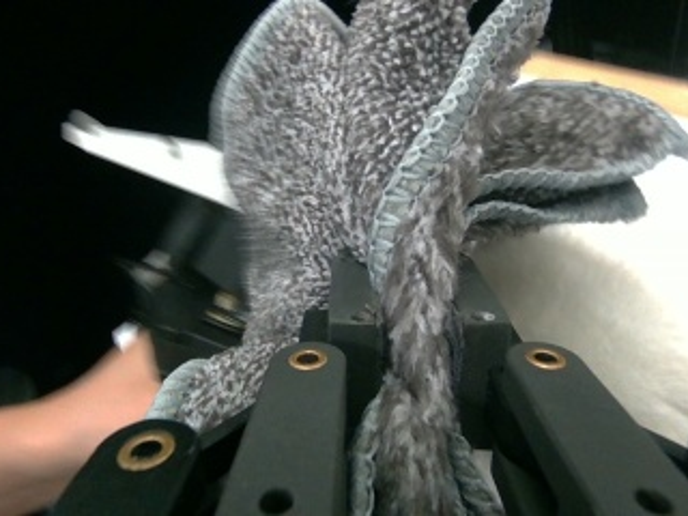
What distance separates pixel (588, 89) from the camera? 11 centimeters
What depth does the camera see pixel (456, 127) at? 8 centimeters
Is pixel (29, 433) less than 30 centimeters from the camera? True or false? true
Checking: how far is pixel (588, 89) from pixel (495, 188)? 4 centimeters
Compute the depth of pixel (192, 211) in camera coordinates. 17 centimeters
